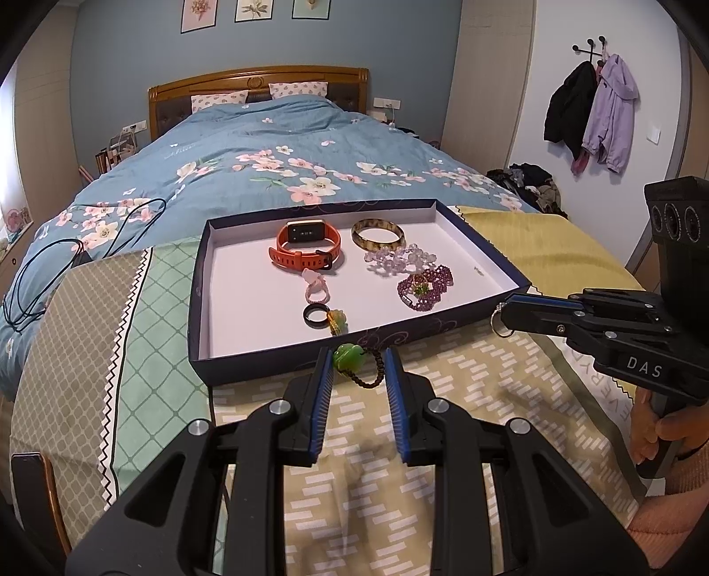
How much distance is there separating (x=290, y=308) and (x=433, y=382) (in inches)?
5.07

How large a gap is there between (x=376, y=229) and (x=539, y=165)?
6.024 ft

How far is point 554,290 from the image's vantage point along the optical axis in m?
0.283

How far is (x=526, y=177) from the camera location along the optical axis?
4.590ft

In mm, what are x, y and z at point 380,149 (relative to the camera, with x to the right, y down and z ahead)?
(95, -564, 1037)

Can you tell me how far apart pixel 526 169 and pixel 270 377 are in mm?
1889

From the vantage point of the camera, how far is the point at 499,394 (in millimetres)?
176

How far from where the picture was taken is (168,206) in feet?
1.608

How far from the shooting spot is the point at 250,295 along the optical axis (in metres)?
0.229

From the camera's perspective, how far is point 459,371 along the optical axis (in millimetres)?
193

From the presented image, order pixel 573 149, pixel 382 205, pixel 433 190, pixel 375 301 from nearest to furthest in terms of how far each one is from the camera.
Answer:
pixel 375 301, pixel 382 205, pixel 433 190, pixel 573 149

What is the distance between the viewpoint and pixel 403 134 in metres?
1.321

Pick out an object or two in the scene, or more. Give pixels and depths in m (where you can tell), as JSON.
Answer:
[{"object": "orange watch", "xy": [310, 251]}, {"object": "blue floral quilt", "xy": [266, 146], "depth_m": 0.799}, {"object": "amber bangle", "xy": [378, 234]}, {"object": "dark blue tray", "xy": [239, 306], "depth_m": 0.218}, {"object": "brown braided cord", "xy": [379, 375]}, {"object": "green pendant", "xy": [348, 357], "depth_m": 0.119}]

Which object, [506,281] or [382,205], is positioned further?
[382,205]

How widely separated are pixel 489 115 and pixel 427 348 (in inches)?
92.33

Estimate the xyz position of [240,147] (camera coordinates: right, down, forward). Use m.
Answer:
(-0.366, -0.431, 0.720)

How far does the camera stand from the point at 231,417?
147mm

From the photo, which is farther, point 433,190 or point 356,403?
point 433,190
